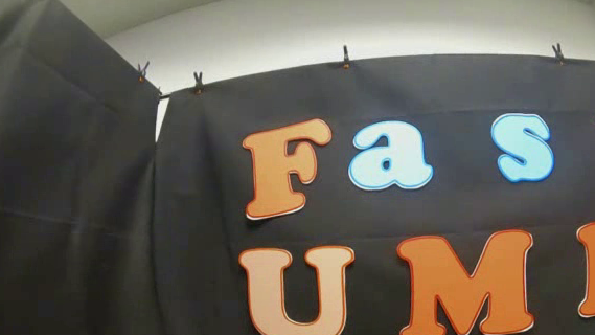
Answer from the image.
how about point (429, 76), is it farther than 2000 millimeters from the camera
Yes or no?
no
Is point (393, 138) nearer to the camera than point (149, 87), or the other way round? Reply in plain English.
Point (393, 138), by the look of it.
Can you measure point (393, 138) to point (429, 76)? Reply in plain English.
Best guess: 259 millimeters.
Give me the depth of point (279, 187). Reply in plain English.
868 millimeters from the camera.
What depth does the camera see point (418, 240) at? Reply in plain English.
Around 717 millimeters.
